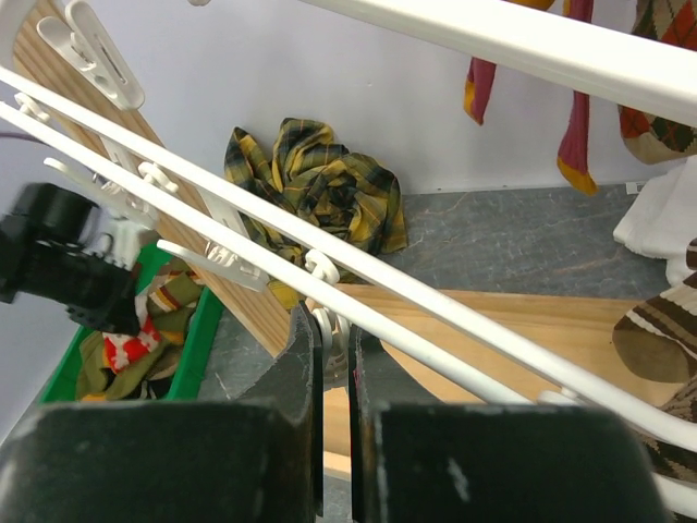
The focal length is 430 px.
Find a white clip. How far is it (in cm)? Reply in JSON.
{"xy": [83, 43], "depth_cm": 17.8}
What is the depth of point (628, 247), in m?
0.54
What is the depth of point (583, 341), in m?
0.49
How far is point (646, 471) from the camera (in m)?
0.03
